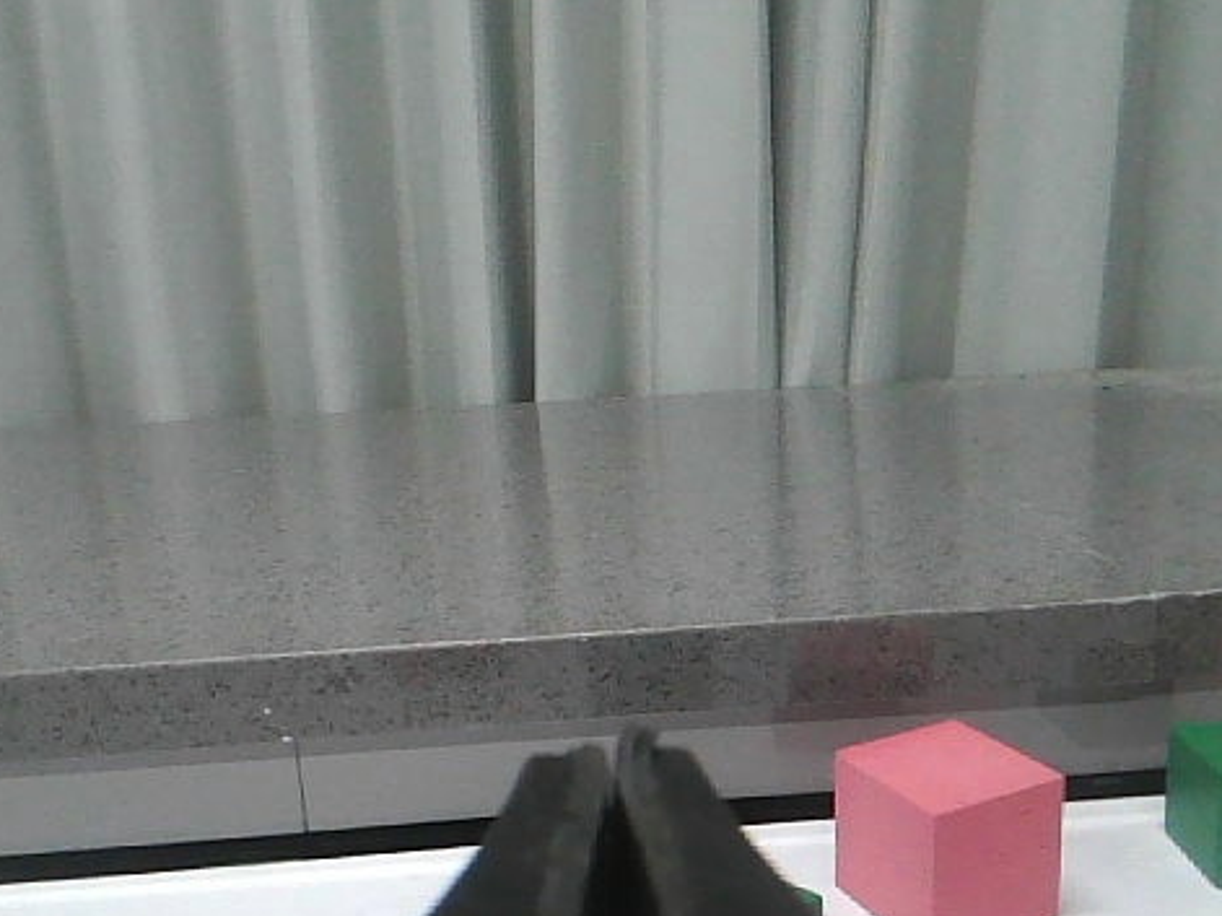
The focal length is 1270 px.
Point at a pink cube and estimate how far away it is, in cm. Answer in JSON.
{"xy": [948, 816], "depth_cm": 45.5}
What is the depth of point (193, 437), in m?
1.071
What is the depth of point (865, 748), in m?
0.507
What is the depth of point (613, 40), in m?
1.097
